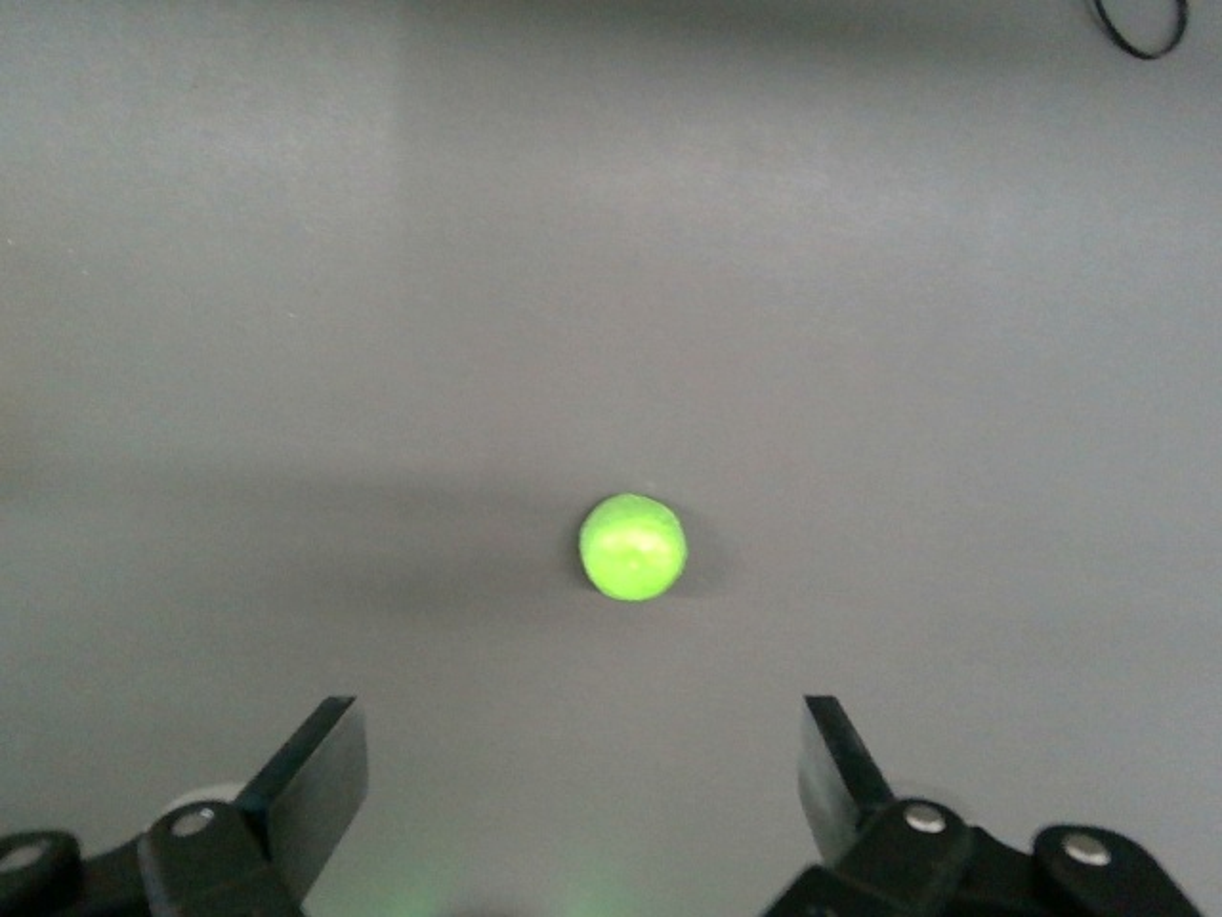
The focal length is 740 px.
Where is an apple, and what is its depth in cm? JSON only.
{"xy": [632, 549], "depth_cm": 50.4}
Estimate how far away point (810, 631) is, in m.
0.589
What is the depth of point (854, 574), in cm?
57.8
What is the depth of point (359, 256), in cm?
52.7
